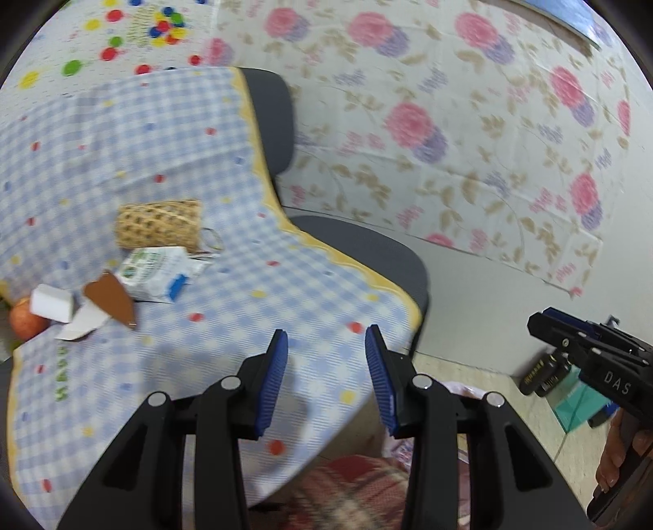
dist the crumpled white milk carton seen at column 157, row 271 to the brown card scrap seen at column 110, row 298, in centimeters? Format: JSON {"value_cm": 8.5}
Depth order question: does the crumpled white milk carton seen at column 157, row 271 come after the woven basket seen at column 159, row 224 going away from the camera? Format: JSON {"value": false}
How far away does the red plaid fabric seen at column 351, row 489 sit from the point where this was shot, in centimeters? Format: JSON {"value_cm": 14.1}
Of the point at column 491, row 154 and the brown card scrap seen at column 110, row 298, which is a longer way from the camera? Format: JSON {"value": "point at column 491, row 154"}
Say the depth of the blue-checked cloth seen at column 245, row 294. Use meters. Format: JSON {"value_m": 0.302}
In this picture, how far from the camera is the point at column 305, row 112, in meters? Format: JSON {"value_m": 0.553}
